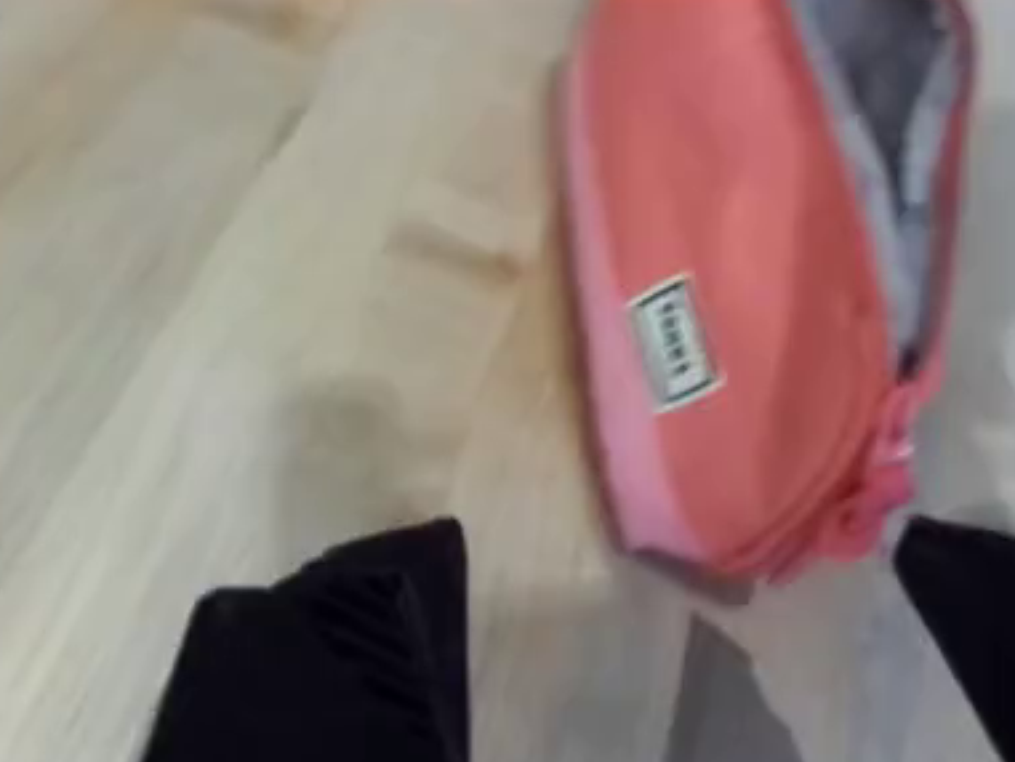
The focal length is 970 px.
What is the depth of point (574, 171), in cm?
33.1
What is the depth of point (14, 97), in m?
0.29
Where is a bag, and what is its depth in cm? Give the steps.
Pixel: (739, 334)
Endpoints: (576, 291), (947, 291)
Span in pixels = 947 - 576 = 371 px
True span ~ 10.6 cm
Distance from the camera = focal length * true span / span in pixels = 970 * 10.6 / 371 = 27.7 cm
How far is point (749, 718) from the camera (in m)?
0.28
